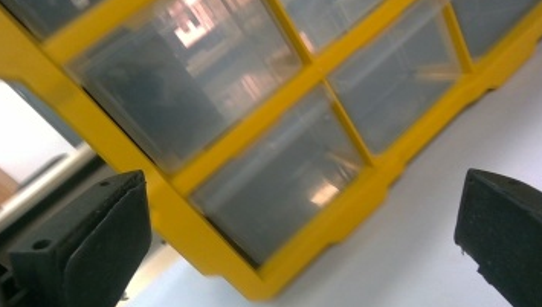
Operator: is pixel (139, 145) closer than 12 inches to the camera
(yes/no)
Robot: yes
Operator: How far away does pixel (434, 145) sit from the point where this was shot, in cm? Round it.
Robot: 27 centimetres
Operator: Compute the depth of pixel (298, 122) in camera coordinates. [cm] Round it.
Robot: 22 centimetres
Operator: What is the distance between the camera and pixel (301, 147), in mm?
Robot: 234 millimetres
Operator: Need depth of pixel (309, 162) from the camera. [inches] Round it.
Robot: 9 inches
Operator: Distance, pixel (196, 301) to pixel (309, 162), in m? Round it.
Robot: 0.16 metres
